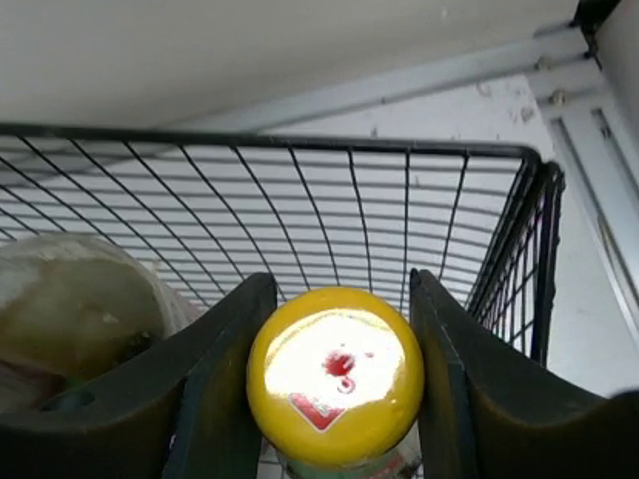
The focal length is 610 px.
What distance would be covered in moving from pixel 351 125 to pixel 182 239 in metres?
0.14

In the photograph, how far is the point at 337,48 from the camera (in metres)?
0.41

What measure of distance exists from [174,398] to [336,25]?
13.60 inches

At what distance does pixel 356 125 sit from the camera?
41.1 cm

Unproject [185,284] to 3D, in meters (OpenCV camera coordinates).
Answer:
(-0.081, 0.027, 0.381)

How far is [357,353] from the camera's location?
0.11 meters

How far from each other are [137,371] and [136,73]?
335mm

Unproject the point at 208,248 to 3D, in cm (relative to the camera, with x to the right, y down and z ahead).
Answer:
(-7.0, 0.5, 39.3)

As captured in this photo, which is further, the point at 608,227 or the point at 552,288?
the point at 608,227

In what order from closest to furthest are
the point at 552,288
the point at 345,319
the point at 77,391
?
the point at 77,391 < the point at 345,319 < the point at 552,288

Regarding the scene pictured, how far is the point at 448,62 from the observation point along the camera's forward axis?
435mm

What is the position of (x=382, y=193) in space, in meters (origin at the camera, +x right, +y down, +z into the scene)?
(0.041, -0.030, 0.390)

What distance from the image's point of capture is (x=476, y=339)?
3.84 inches

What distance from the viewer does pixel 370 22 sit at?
0.39 metres

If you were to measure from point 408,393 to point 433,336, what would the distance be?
1.2 centimetres

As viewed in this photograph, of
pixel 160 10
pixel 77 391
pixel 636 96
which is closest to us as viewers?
pixel 77 391

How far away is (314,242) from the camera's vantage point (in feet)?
1.23

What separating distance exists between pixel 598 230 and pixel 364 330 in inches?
12.48

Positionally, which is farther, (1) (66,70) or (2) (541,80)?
(2) (541,80)

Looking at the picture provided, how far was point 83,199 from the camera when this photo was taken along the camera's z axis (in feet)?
1.38

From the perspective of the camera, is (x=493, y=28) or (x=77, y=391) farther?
(x=493, y=28)

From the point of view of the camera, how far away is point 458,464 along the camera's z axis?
7.0cm

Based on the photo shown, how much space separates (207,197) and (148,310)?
0.24m
